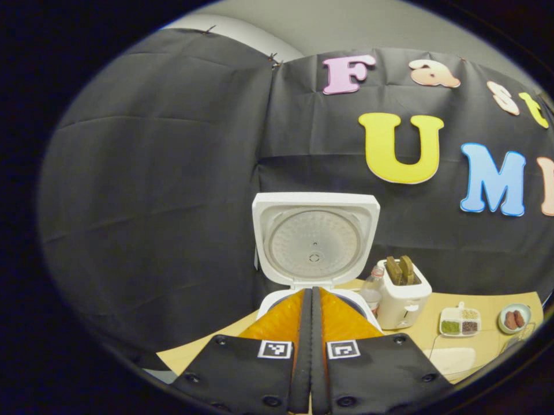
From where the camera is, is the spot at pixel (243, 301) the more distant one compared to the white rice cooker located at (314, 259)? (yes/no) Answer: Yes.
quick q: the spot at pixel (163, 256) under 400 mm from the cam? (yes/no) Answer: No.
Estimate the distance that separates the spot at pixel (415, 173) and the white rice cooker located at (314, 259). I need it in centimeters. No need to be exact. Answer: 56
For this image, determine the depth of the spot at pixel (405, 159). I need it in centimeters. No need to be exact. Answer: 58
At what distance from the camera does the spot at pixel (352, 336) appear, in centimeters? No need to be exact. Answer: 7
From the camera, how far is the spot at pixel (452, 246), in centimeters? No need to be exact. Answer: 47
